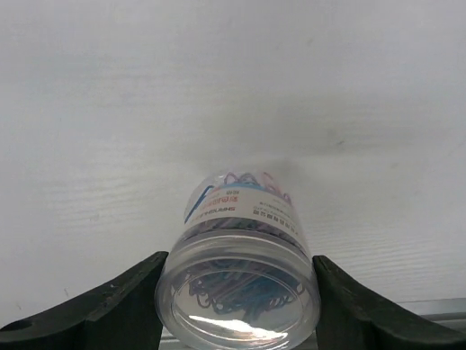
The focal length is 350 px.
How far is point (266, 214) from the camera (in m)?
0.136
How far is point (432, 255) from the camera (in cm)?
23.2
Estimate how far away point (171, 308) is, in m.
0.129
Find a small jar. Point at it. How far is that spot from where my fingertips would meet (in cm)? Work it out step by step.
Where the fingertips would meet: pixel (239, 260), depth ≈ 14.9 cm
Small jar: pixel (238, 291), depth ≈ 12.7 cm
Forward = object depth - fingertip depth = 12.7 - 14.9 = -2.2 cm
Right of the fingertips ≈ 0.1 cm
Down from the fingertips ≈ 0.8 cm
Distance = √(forward² + right² + down²) = √((-2.2)² + 0.1² + 0.8²) = 2.3 cm
